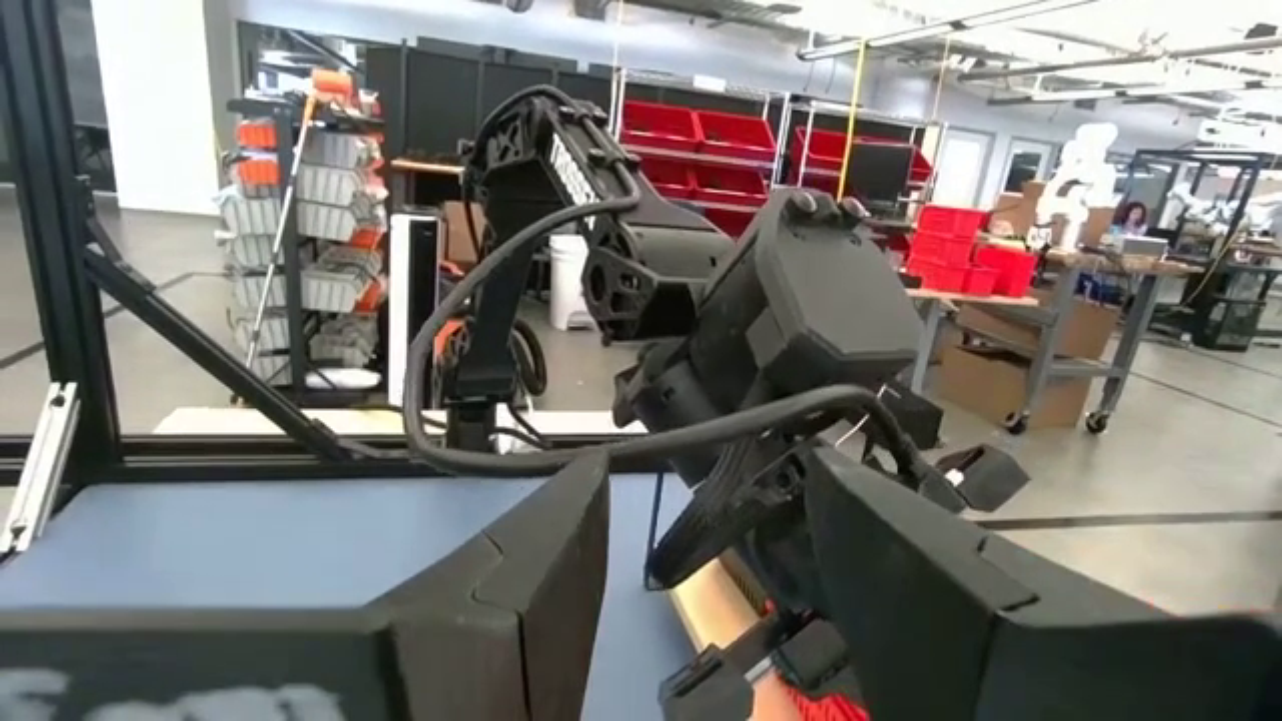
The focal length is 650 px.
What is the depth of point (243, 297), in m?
2.453
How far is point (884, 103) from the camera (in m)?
4.941
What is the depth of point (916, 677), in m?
0.071
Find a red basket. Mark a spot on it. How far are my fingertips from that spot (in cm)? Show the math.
Where the fingertips would meet: pixel (706, 472), depth: about 10.9 cm
Red basket: pixel (662, 127), depth: about 405.5 cm
Ahead = object depth - fingertip depth = 405.5 - 10.9 = 394.6 cm
Right of the fingertips: about 10.2 cm
Down from the fingertips: about -149.8 cm
Total distance = sqrt(ahead^2 + right^2 + down^2) = sqrt(394.6^2 + 10.2^2 + (-149.8)^2) = 422.2 cm
